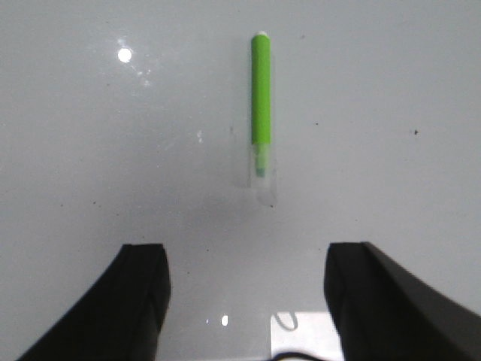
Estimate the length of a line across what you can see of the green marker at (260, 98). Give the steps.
Real size ≈ 12.7 cm
Edges: (260, 31), (260, 177)
Size in the image = 177 − 31 = 146 px
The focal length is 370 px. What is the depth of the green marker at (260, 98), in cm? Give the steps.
Distance = focal length × real size ÷ size in the image = 370 × 12.7 ÷ 146 = 32.2 cm
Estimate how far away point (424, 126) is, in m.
0.310
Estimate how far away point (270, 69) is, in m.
0.321
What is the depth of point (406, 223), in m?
0.293
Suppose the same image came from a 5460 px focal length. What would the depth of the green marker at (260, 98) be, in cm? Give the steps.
Distance = focal length × real size ÷ size in the image = 5460 × 12.7 ÷ 146 = 474.9 cm
